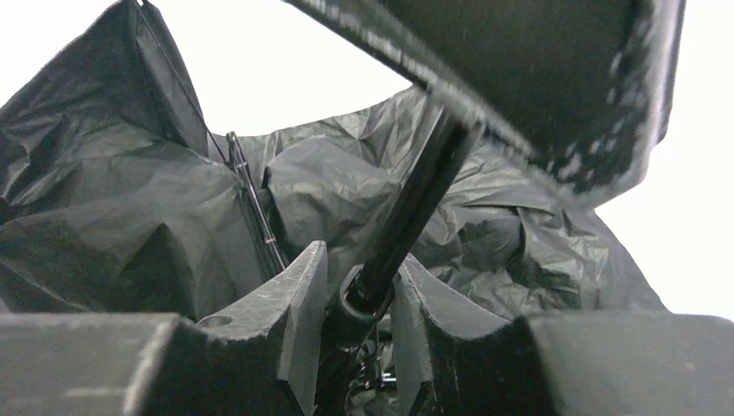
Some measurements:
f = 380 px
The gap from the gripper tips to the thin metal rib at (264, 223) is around 132 millimeters.
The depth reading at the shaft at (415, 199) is 89 millimeters.
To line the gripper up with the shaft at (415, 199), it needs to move 15 millimeters to the right.
